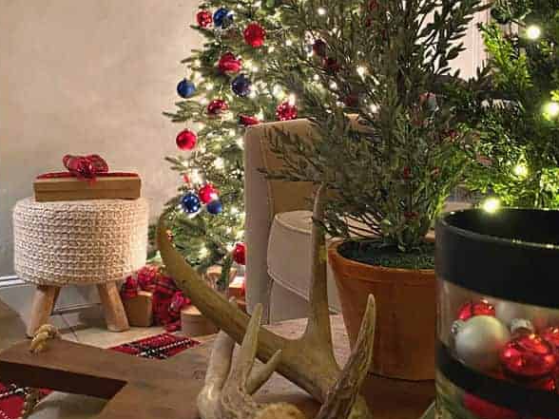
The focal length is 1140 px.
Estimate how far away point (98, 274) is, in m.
3.442
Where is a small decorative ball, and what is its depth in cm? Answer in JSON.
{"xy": [481, 342], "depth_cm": 99.8}
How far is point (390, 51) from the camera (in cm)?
128.5
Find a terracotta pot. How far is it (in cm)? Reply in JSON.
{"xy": [392, 314], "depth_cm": 130.2}
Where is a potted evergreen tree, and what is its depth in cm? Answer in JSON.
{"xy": [388, 91], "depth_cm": 127.1}
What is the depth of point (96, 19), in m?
4.038
